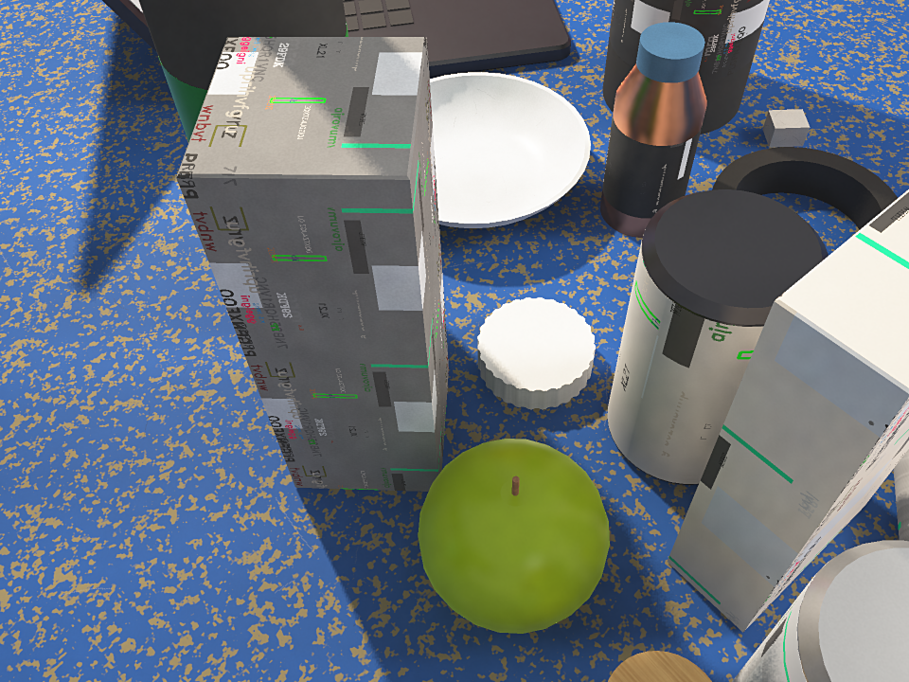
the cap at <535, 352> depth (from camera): 0.410 metres.
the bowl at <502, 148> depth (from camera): 0.519 metres.
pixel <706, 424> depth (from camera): 0.338 metres.
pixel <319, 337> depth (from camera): 0.296 metres.
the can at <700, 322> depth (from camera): 0.293 metres.
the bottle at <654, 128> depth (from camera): 0.416 metres.
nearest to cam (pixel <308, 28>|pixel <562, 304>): Pixel <308, 28>.
